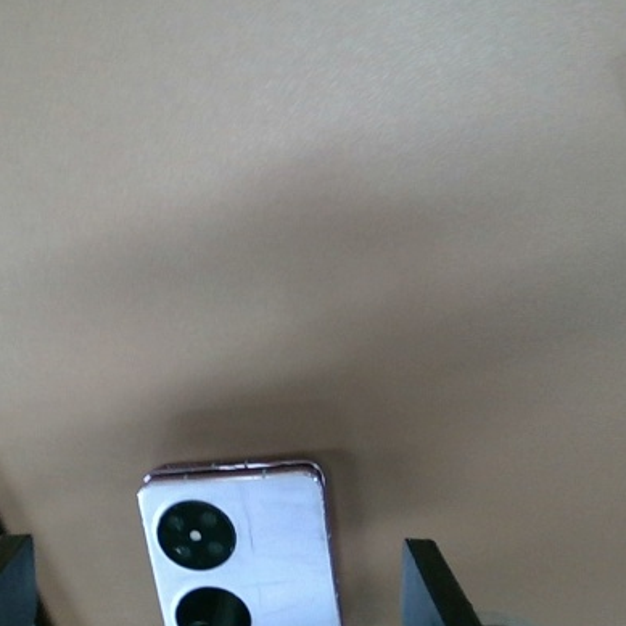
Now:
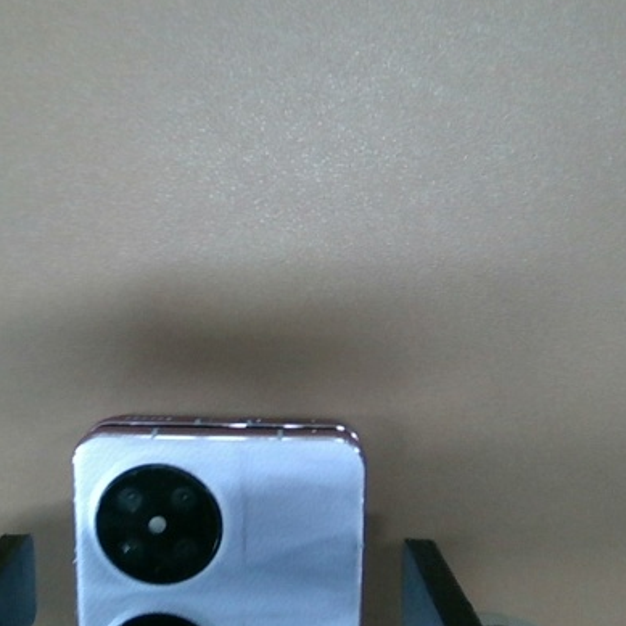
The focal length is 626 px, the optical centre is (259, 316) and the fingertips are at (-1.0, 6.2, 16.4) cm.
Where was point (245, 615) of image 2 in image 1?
[259, 584]
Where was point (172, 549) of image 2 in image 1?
[206, 549]
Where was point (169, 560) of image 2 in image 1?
[205, 555]
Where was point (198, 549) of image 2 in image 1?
[222, 547]
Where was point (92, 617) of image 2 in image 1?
[165, 591]
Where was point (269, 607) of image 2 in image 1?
[273, 578]
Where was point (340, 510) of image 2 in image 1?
[309, 517]
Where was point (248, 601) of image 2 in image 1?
[259, 575]
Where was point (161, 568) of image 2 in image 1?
[202, 561]
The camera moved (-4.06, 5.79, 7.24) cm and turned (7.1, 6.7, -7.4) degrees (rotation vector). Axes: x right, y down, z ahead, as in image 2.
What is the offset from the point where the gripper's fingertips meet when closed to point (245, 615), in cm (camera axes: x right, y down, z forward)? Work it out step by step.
In image 1: (259, 584)
Lens distortion: small
With the camera's turn undone = (259, 584) rotated by (-7.1, -6.7, 7.4) degrees = (141, 677)
Parallax in x = 141 − 245 = -104 px
Pixels from centre = 141 − 259 = -118 px
Depth = (focal length × move right − pixels from centre × move ahead) ÷ parallax = (626 × (-4.06) − (-118) × 7.24) ÷ (-104) = (-2541.56 − (-854.32)) ÷ (-104) = -1687.24 ÷ (-104) = 16.2 cm
Right of the camera = (x − centre x) × depth ÷ focal length = (245 − 259) × 16.2 ÷ 626 = -0.4 cm
Down from the camera = (y − centre y) × depth ÷ focal length = (615 − 316) × 16.2 ÷ 626 = 7.7 cm
Offset = (right, down, depth) − fingertips = (-0.4, 7.7, 16.2) − (-1.0, 6.2, 16.4) = (0.6, 1.5, -0.2) cm
Between the fingers? maybe
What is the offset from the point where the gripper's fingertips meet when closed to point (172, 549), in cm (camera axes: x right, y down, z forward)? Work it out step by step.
In image 1: (206, 549)
Lens distortion: small
With the camera's turn undone = (206, 549) rotated by (-7.1, -6.7, 7.4) degrees = (89, 633)
Parallax in y = 633 − 549 = 84 px
Pixels from centre = 633 − 316 = 317 px
Depth = (focal length × move down − pixels from centre × move ahead) ÷ parallax = (626 × 5.79 − 317 × 7.24) ÷ 84 = (3624.54 − 2295.08) ÷ 84 = 1329.46 ÷ 84 = 15.8 cm
Right of the camera = (x − centre x) × depth ÷ focal length = (172 − 259) × 15.8 ÷ 626 = -2.2 cm
Down from the camera = (y − centre y) × depth ÷ focal length = (549 − 316) × 15.8 ÷ 626 = 5.9 cm
Offset = (right, down, depth) − fingertips = (-2.2, 5.9, 15.8) − (-1.0, 6.2, 16.4) = (-1.2, -0.3, -0.6) cm
Between the fingers? yes
